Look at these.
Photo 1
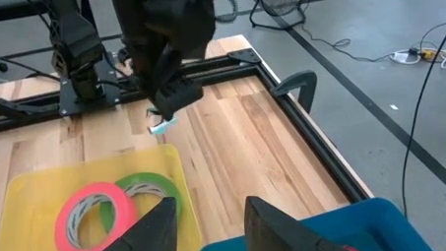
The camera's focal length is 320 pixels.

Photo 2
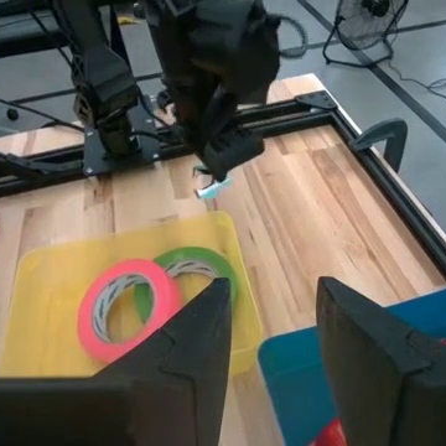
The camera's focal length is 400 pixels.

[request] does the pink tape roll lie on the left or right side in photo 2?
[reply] Left
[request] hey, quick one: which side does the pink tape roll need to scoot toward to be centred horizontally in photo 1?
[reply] Right
